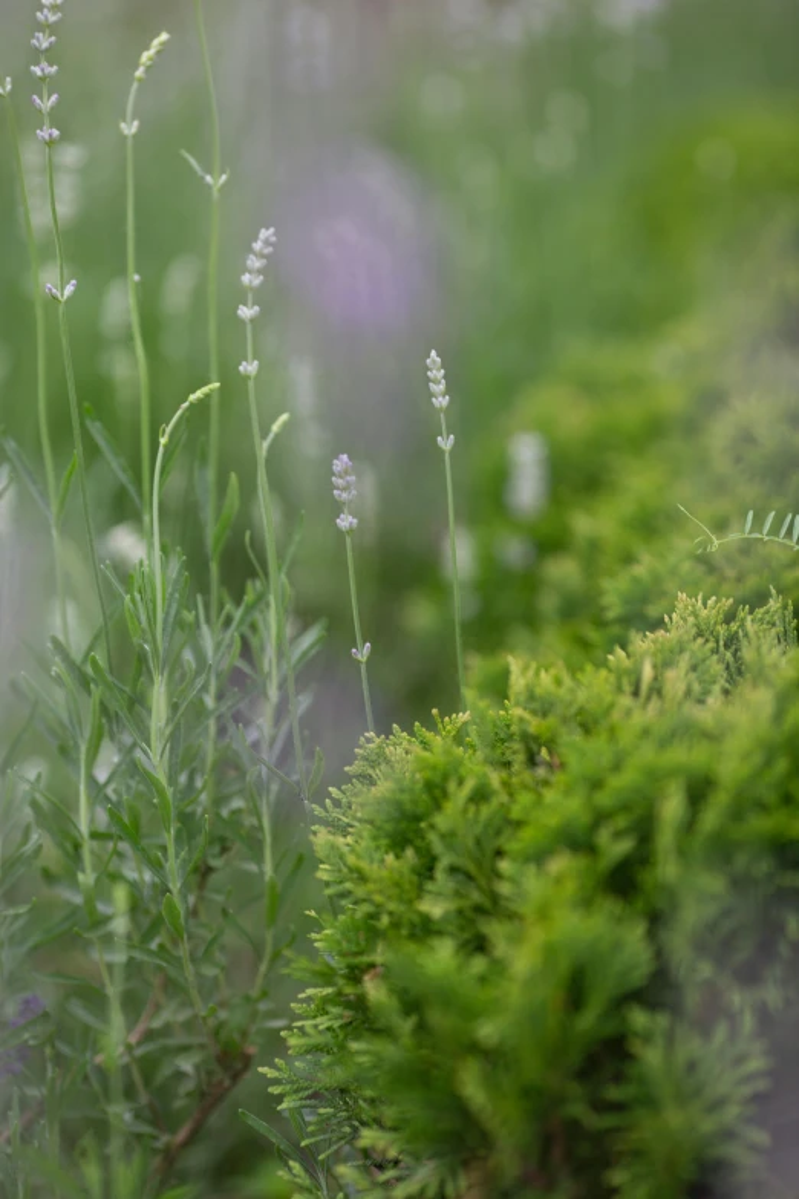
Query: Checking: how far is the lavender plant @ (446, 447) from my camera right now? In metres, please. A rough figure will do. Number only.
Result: 0.69
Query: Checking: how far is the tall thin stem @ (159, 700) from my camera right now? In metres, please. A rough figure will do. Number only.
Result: 0.69
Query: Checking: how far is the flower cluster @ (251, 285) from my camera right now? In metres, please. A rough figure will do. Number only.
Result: 0.68
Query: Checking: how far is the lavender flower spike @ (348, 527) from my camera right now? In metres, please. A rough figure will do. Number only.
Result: 0.69
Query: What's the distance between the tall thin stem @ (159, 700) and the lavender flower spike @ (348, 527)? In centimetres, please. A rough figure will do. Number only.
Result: 11
